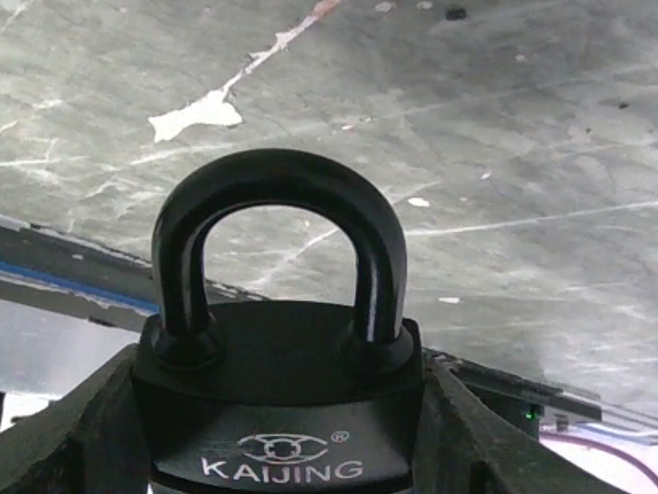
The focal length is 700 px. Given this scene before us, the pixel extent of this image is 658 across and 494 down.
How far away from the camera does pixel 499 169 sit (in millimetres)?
217

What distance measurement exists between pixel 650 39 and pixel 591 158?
0.05 m

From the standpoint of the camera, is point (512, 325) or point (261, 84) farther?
point (512, 325)

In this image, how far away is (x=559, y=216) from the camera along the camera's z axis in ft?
0.80

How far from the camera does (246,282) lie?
338 mm

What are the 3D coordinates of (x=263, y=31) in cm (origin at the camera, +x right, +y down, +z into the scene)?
(-1.6, -5.0, 16.6)

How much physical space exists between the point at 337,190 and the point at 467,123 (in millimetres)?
95

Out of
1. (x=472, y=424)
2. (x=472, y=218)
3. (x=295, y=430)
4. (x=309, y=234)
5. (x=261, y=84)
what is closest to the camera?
(x=472, y=424)

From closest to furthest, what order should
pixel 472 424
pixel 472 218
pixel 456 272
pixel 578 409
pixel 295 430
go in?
1. pixel 472 424
2. pixel 295 430
3. pixel 472 218
4. pixel 456 272
5. pixel 578 409

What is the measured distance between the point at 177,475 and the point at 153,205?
0.473ft

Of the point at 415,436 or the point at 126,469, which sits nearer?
the point at 126,469

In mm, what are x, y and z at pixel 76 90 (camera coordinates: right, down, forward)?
(-71, -43, 195)

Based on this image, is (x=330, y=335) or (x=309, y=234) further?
(x=309, y=234)

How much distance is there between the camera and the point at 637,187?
22.0 cm

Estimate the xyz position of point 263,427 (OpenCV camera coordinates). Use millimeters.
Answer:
(-12, 33, 124)

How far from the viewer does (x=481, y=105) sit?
0.19 meters

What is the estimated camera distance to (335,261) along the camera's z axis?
30.3cm

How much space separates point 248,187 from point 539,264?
20.2 cm

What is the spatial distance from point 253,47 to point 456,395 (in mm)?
100

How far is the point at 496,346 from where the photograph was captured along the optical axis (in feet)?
1.35

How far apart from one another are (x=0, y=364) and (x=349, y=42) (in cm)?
53.9

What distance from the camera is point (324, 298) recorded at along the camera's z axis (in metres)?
0.35

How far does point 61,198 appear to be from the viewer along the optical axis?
10.35 inches
